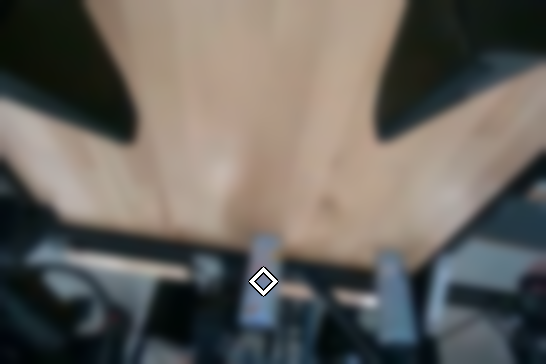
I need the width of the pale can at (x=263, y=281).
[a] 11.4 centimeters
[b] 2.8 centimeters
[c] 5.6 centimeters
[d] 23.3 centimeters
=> c
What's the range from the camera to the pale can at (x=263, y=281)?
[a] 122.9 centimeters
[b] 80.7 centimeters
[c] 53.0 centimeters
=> c
